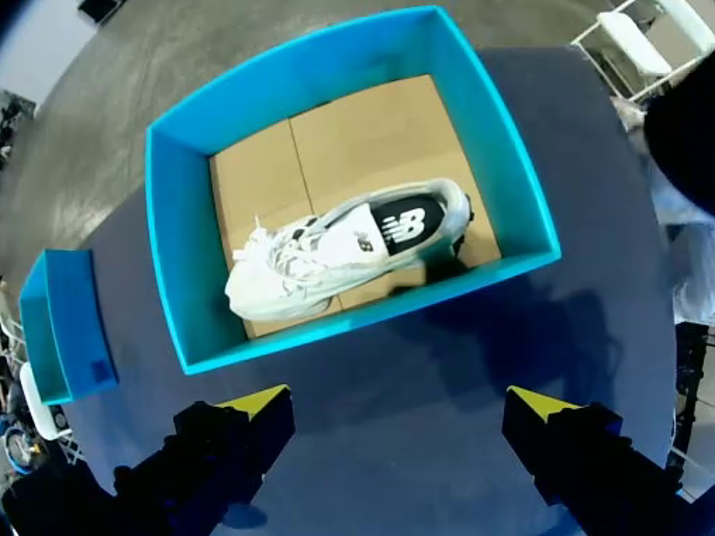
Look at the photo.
Prompt: What's the length of the vector from pixel (521, 56) to pixel (200, 359)? Use meters.
Response: I get 0.619 m.

Prompt: Is pixel (373, 379) less than 0.8 m away from where the picture was taken? Reply YES or NO.
Response: YES

Prompt: Compute the norm of the vector from pixel (366, 221) to pixel (455, 483). Use meters.
Response: Around 0.393 m.

